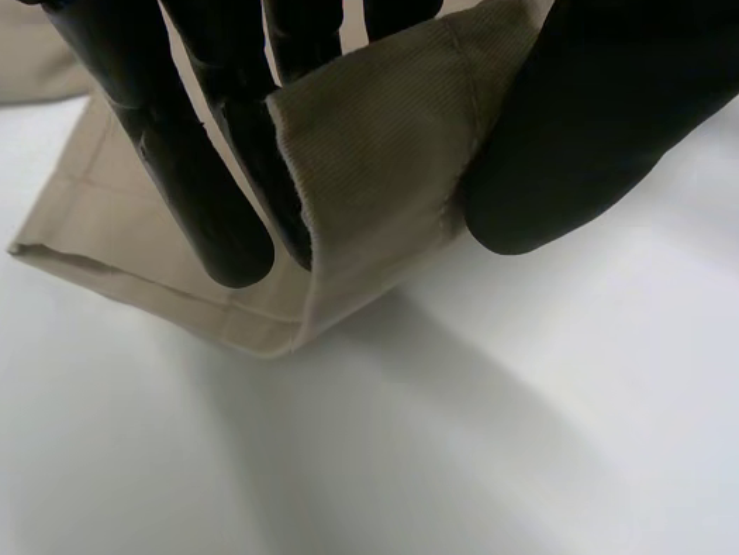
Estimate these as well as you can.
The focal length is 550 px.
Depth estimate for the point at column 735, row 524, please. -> 19.3cm
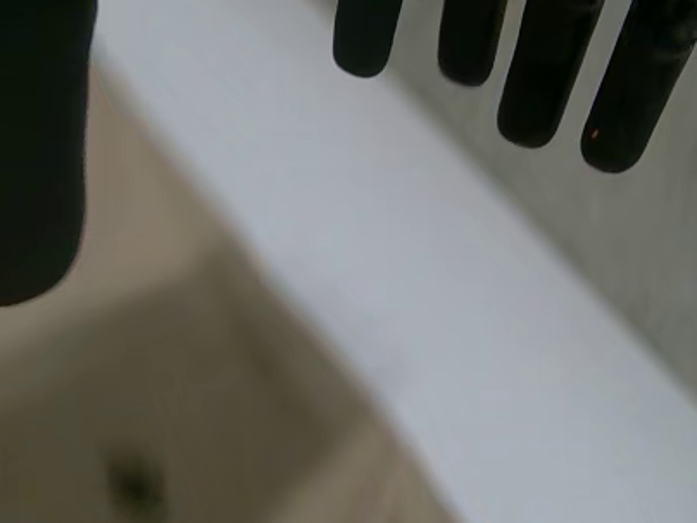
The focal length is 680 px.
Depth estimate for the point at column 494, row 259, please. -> 56.0cm
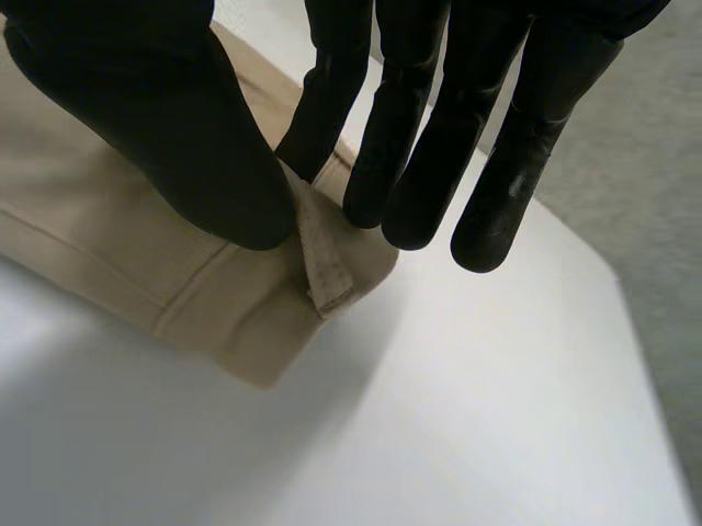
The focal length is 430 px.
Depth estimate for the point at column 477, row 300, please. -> 34.1cm
